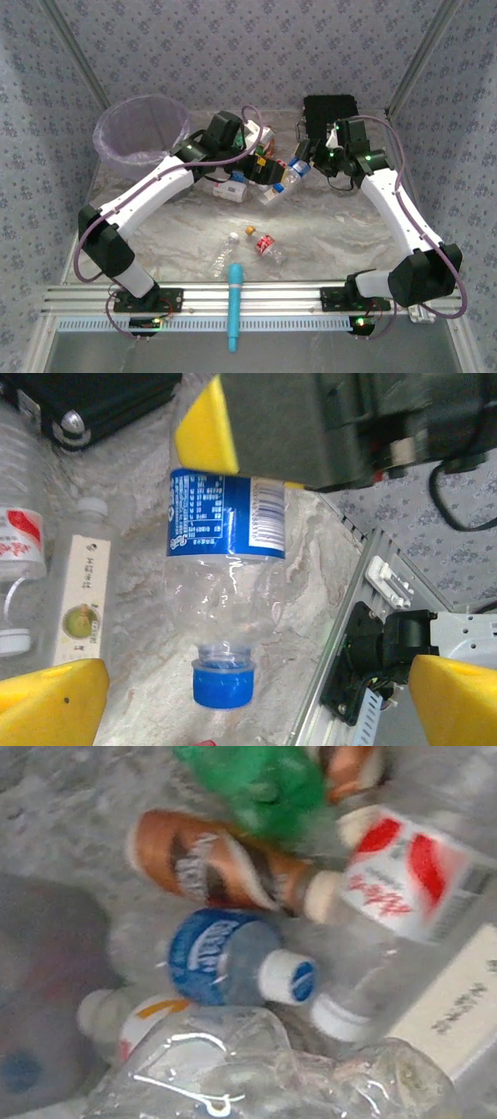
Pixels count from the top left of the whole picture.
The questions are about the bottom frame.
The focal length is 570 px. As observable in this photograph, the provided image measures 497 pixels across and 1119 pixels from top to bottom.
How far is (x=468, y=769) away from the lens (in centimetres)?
24.9

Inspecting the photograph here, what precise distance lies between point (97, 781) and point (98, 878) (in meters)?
0.09

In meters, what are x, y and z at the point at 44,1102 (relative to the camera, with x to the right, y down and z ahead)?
(-0.172, 0.144, 0.483)

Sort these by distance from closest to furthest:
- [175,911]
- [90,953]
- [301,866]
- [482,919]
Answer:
1. [482,919]
2. [301,866]
3. [175,911]
4. [90,953]

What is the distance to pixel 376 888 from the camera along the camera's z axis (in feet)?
0.89

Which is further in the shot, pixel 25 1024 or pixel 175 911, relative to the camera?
pixel 25 1024

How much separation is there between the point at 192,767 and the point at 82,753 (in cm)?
24.2

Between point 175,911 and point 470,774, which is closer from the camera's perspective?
point 470,774

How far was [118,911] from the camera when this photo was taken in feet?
1.69

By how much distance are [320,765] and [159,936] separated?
0.15 meters

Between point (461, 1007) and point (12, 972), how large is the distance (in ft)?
1.07

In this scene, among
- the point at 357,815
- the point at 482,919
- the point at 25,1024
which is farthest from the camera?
the point at 25,1024

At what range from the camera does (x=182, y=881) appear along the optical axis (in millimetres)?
376

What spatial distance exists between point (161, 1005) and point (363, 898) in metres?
0.17

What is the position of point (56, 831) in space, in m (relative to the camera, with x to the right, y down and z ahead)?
(-0.199, -0.105, 0.597)

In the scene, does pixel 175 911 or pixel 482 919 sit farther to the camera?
pixel 175 911

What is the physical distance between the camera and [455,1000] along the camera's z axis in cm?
24.7

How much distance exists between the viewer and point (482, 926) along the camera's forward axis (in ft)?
0.79

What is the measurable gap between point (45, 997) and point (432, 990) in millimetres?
305

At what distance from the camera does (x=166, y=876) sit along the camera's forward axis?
1.259 ft

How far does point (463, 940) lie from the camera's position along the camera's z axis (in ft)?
0.81

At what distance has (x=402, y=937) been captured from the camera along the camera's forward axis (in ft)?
0.88

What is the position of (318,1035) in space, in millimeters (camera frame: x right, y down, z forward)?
(45, 66, 363)
